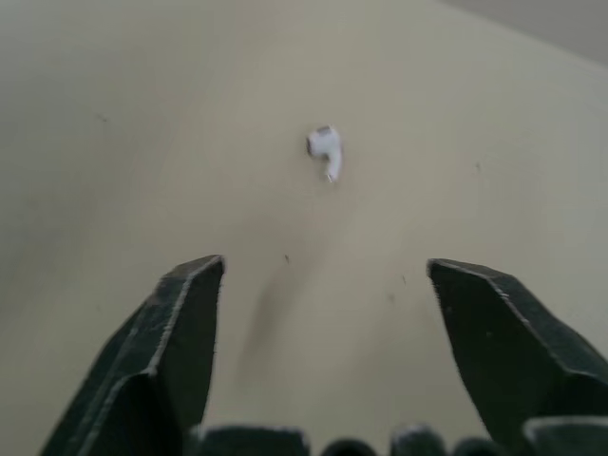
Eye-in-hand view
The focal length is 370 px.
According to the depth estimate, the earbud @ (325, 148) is 17.3 cm from the camera.
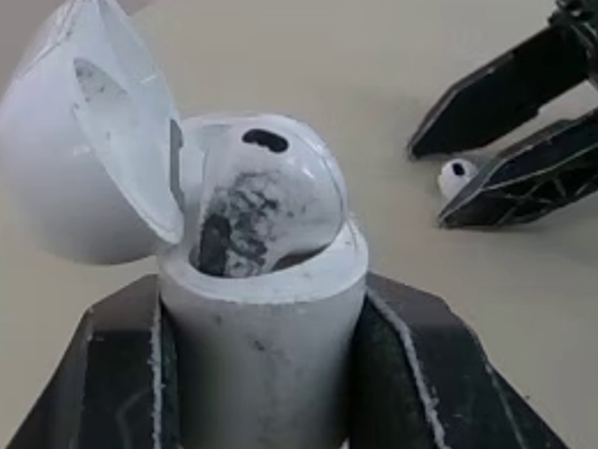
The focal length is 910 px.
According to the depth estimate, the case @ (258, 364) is 8.2 cm from the camera.
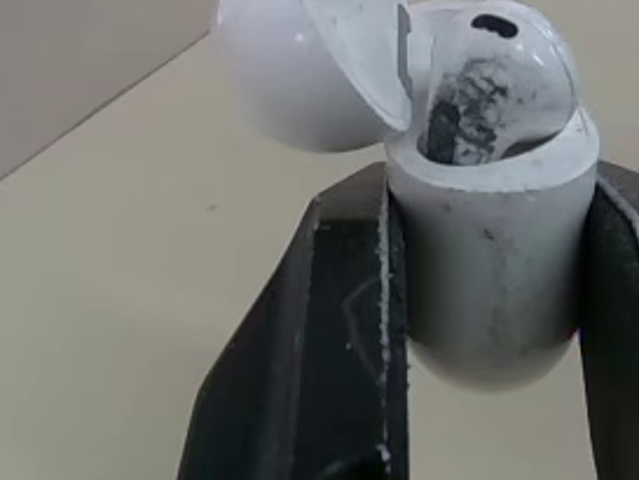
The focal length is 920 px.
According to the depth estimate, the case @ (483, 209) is 7.8 cm from the camera.
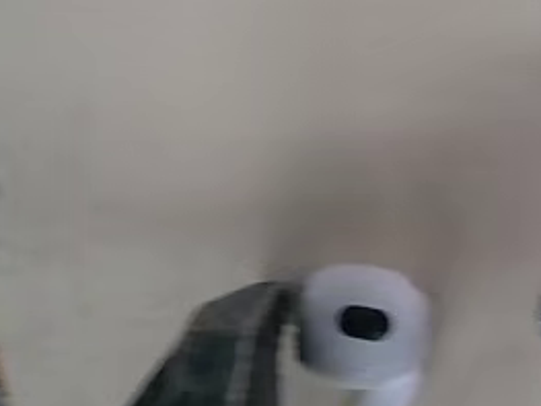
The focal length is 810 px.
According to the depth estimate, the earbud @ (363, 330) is 9.8 cm from the camera.
